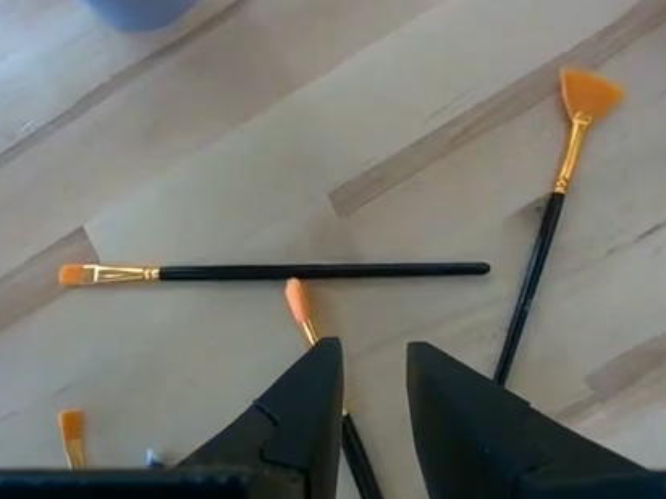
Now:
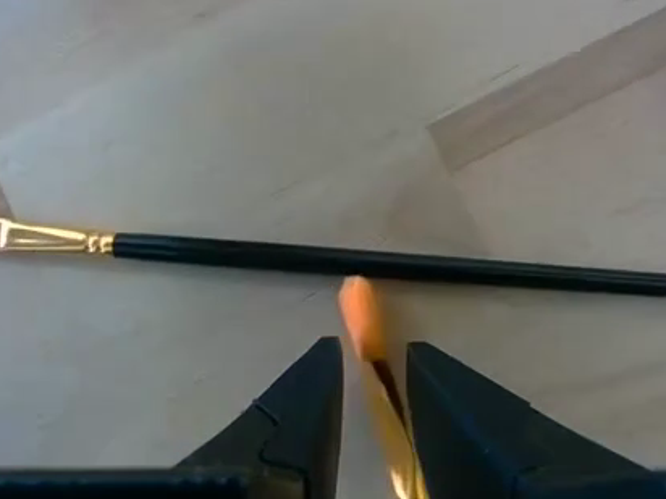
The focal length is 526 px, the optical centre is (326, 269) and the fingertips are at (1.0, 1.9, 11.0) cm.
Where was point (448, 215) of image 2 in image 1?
[341, 241]
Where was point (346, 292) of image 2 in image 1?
[289, 288]
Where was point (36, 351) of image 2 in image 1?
[117, 340]
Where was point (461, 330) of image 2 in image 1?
[352, 304]
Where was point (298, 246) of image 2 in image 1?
[263, 265]
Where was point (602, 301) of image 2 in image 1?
[426, 281]
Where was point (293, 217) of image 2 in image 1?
[258, 249]
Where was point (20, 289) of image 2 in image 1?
[106, 304]
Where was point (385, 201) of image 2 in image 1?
[308, 236]
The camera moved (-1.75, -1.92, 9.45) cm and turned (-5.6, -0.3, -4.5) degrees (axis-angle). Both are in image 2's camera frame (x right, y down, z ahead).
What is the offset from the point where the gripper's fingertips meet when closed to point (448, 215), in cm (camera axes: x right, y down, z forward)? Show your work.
In image 1: (341, 241)
Lens distortion: small
With the camera's turn undone = (341, 241) rotated by (5.6, 0.3, 4.5) degrees = (348, 190)
Shift in x = 348 - 448 = -100 px
Pixels from centre = 348 - 326 = 22 px
Depth = (focal length * move right - pixels from centre * move ahead) / shift = (526 * (-1.75) - 22 * 9.45) / (-100) = (-920.5 - 207.9) / (-100) = -1128.4 / (-100) = 11.3 cm
Right of the camera = (x - centre x) * depth / focal length = (448 - 326) * 11.3 / 526 = 2.6 cm
Down from the camera = (y - centre y) * depth / focal length = (215 - 269) * 11.3 / 526 = -1.2 cm
From the fingertips = (right, down, depth) - fingertips = (2.6, -1.2, 11.3) - (1.0, 1.9, 11.0) = (1.6, -3.1, 0.3) cm
Between the fingers? no
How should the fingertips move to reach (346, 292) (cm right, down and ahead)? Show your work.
In image 1: (289, 288)
Lens distortion: small
With the camera's turn undone = (289, 288) rotated by (5.6, 0.3, 4.5) degrees = (292, 234)
Shift in y = 234 - 292 = -58 px
Pixels from centre = 234 - 269 = -35 px
Depth = (focal length * move down - pixels from centre * move ahead) / shift = (526 * (-1.92) - (-35) * 9.45) / (-58) = (-1009.92 - (-330.75)) / (-58) = -679.17 / (-58) = 11.7 cm
Right of the camera = (x - centre x) * depth / focal length = (346 - 326) * 11.7 / 526 = 0.4 cm
Down from the camera = (y - centre y) * depth / focal length = (292 - 269) * 11.7 / 526 = 0.5 cm
From the fingertips = (right, down, depth) - fingertips = (0.4, 0.5, 11.7) - (1.0, 1.9, 11.0) = (-0.6, -1.4, 0.7) cm
Between the fingers? maybe
